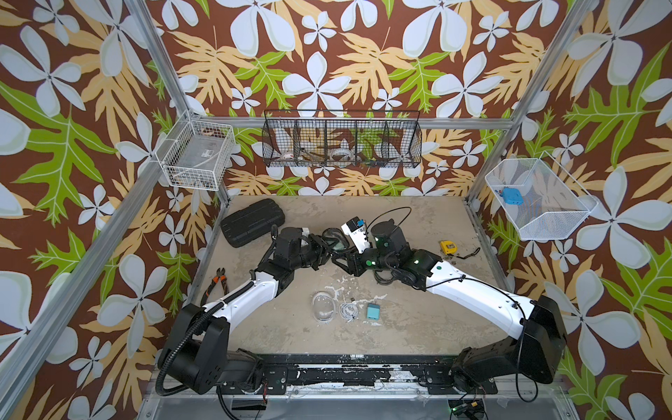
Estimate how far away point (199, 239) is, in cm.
105.0
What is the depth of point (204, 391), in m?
0.429
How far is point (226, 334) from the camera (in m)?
0.442
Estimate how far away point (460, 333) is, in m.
0.848
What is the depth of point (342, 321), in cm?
86.9
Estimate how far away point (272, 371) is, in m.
0.771
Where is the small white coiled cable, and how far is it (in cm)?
(349, 311), 89.1 cm
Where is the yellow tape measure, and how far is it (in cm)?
(448, 247), 103.1 cm
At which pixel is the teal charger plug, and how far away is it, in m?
(373, 311), 0.873 m
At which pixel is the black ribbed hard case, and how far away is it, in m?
(266, 214), 1.098 m
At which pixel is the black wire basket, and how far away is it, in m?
(297, 139), 0.985 m
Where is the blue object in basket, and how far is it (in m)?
(510, 195), 0.872 m
